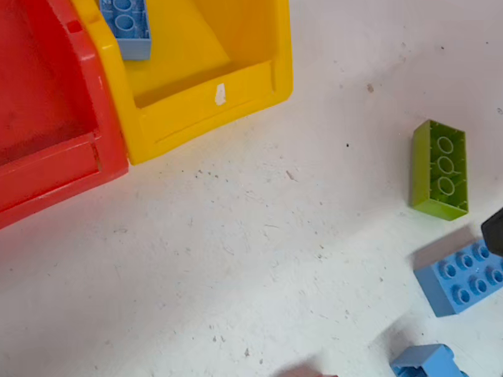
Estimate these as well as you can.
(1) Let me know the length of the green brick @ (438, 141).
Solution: Somewhere around 2.7 in.
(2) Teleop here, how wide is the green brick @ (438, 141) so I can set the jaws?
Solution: Around 1.6 in across.
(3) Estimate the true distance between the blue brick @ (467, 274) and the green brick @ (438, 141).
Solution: Estimated: 3.6 in.
